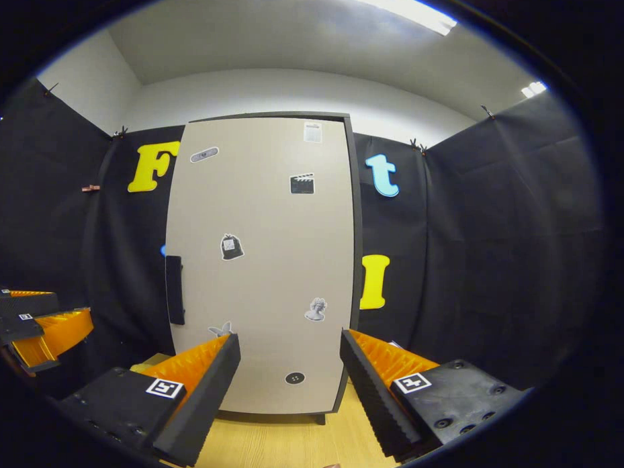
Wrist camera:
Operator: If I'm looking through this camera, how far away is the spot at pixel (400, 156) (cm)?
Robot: 107.7 cm.
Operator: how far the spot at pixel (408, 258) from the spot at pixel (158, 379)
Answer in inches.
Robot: 42.7 in.
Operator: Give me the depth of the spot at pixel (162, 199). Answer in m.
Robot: 0.718 m.
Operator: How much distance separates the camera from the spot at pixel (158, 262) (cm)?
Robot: 67.7 cm.
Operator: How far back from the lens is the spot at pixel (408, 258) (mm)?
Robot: 993 mm.
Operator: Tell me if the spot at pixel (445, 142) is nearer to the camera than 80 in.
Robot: Yes.
